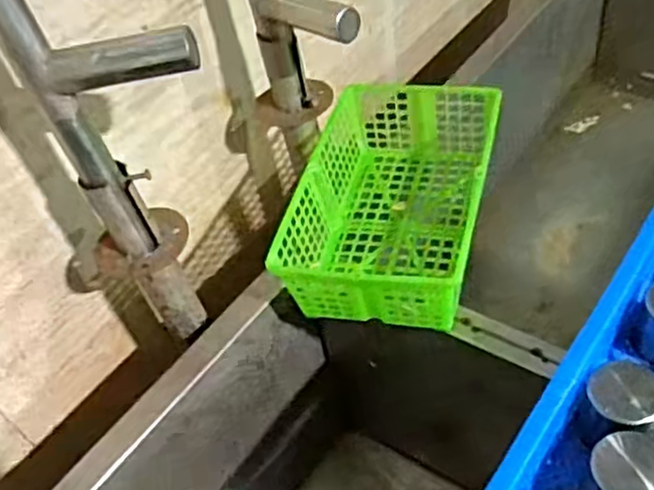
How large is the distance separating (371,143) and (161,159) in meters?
0.284

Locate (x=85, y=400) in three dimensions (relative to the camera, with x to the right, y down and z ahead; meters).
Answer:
(-0.326, 0.216, 0.924)

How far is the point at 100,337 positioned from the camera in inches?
35.82

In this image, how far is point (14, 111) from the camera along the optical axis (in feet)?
2.374

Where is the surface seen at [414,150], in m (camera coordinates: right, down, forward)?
(0.124, -0.127, 0.947)

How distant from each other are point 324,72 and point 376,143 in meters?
0.197

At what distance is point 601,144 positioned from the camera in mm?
1357

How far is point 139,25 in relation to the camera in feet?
2.567

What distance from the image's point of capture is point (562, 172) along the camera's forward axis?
1384 millimetres

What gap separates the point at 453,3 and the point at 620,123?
1.335 ft

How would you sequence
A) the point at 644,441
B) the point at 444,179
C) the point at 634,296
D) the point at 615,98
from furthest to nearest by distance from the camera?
the point at 615,98 → the point at 444,179 → the point at 634,296 → the point at 644,441

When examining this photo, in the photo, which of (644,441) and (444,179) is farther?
(444,179)

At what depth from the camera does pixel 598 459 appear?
528 mm

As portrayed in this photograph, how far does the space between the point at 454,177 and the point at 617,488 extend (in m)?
0.487

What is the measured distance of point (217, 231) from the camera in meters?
1.012

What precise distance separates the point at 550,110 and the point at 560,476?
93.2 cm

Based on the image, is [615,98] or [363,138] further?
[615,98]

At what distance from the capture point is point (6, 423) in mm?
834

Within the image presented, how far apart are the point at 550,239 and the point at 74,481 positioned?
3.023 ft

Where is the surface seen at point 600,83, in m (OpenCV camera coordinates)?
(0.583, -0.338, 1.428)

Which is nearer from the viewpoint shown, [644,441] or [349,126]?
[644,441]

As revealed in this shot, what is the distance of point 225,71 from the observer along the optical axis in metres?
0.935

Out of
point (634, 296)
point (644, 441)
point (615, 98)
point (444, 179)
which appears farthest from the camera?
point (615, 98)
